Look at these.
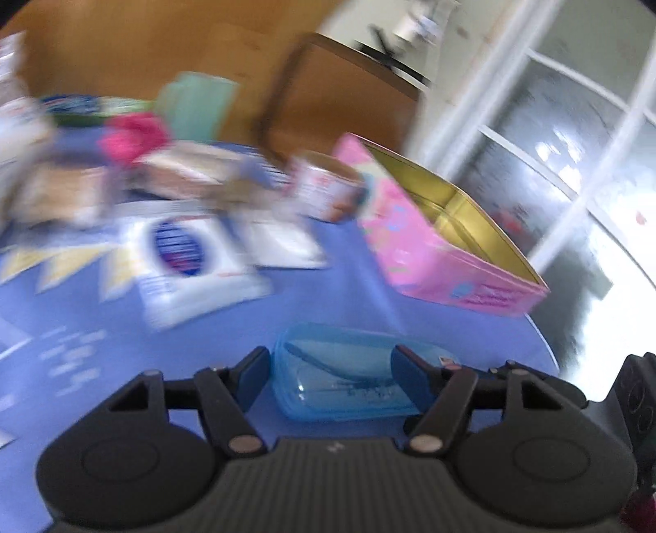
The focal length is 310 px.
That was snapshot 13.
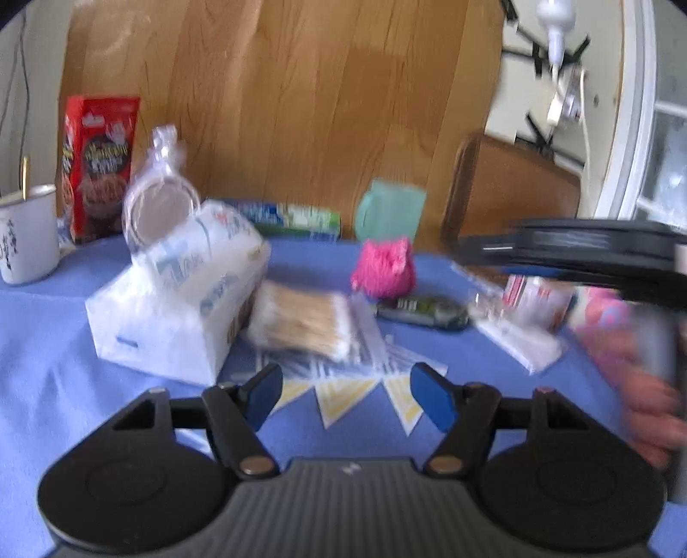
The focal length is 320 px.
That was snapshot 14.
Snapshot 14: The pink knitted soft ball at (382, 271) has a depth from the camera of twenty-eight centimetres.
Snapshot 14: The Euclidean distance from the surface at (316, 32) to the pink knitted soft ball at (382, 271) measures thirty-nine centimetres.
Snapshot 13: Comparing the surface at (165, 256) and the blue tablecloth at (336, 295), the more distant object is the blue tablecloth at (336, 295).
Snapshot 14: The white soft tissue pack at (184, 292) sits sixteen centimetres from the camera.
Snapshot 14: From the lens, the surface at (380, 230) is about forty-three centimetres away.
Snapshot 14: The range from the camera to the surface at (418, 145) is forty-eight centimetres.
